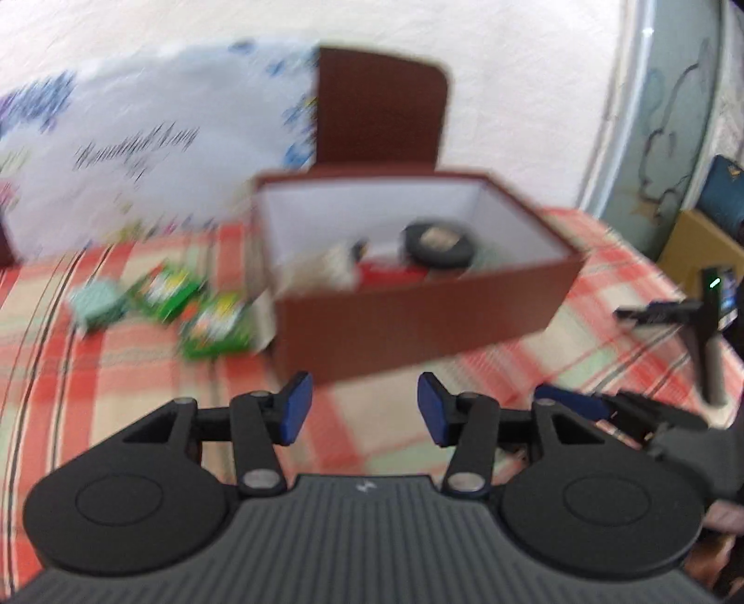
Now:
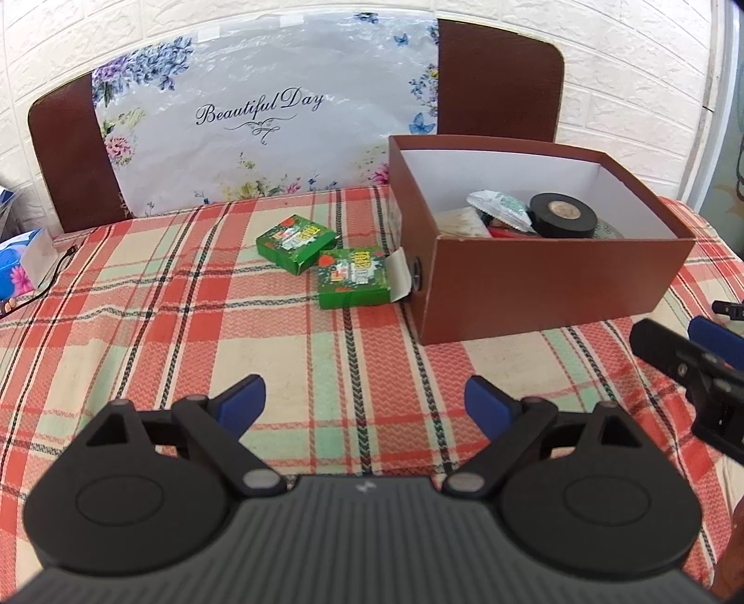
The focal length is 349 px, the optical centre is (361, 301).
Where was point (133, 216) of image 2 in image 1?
[23, 262]
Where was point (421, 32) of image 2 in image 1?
[295, 61]
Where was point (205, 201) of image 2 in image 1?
[88, 243]
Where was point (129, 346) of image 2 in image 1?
[19, 408]
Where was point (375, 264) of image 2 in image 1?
[236, 313]
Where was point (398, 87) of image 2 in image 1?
[270, 120]
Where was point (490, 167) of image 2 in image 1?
[361, 199]
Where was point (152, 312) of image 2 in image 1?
[37, 370]
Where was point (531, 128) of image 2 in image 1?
[412, 152]
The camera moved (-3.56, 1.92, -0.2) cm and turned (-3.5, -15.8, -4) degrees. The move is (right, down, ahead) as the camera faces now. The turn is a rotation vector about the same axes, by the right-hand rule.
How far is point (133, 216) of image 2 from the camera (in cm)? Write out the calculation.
Same point in image 1: (23, 262)
Lens distortion: too large to triangulate
Estimated depth: about 45.3 cm
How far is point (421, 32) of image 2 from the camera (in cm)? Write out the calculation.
Same point in image 1: (295, 61)
Lens distortion: too large to triangulate
Estimated depth: about 33.7 cm
